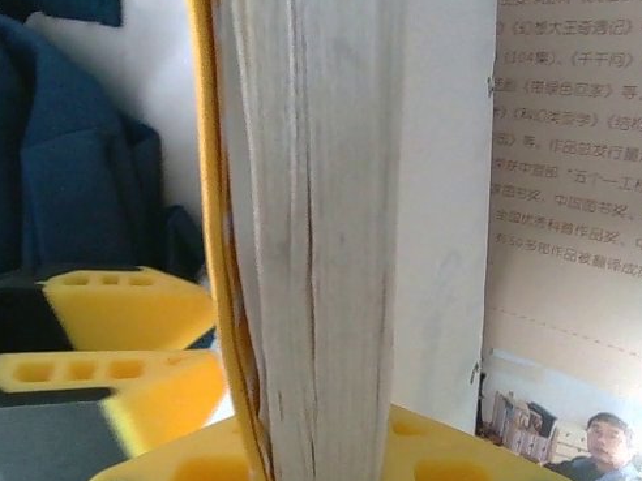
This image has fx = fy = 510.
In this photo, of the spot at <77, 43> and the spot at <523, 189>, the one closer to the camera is the spot at <523, 189>.
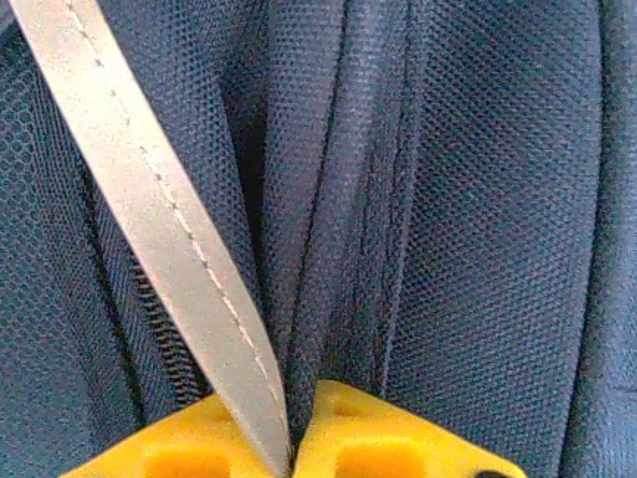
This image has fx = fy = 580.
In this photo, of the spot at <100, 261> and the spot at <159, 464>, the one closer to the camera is the spot at <159, 464>.
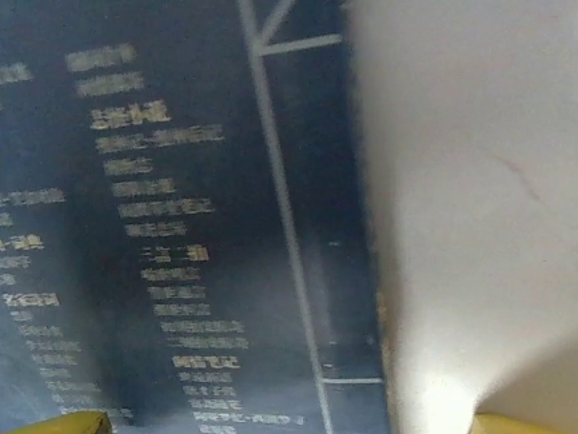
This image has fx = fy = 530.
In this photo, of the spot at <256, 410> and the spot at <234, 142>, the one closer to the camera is the spot at <234, 142>.
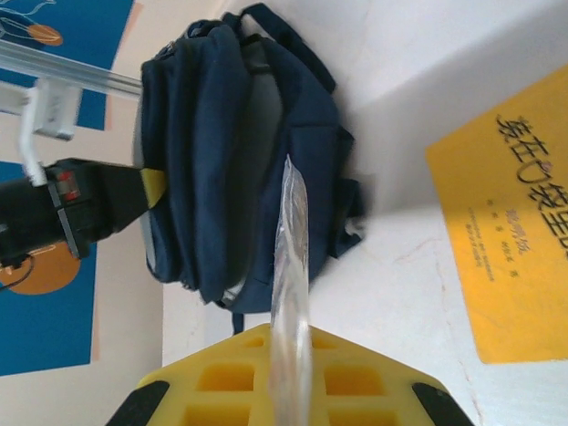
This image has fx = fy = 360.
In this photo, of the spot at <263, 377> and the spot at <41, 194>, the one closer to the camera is the spot at <263, 377>.
